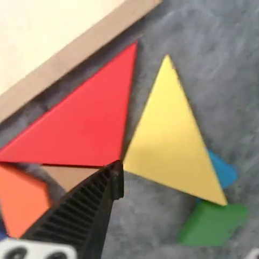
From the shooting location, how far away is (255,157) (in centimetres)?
16.3

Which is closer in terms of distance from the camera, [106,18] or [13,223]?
[106,18]

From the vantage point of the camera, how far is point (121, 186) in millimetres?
116

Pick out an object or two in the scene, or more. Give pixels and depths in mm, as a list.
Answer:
- yellow triangle (172,140): 142 mm
- red triangle (84,124): 131 mm

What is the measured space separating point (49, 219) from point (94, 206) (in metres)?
0.016

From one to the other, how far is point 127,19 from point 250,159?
0.390ft

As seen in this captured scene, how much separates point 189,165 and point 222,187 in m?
0.032

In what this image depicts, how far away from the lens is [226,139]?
156 mm

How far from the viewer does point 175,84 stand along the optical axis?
0.434 feet

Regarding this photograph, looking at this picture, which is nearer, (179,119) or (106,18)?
(106,18)

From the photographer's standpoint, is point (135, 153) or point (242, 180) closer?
point (135, 153)

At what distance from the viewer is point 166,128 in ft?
0.456

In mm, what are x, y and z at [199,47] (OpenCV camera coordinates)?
(38, -45, 134)

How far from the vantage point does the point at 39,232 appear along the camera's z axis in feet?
0.263

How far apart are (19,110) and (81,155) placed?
4.1 cm

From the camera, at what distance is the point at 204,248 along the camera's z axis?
0.183 meters

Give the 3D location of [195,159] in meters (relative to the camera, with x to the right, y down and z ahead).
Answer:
(0.039, 0.018, 0.146)

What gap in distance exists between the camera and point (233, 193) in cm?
17.0
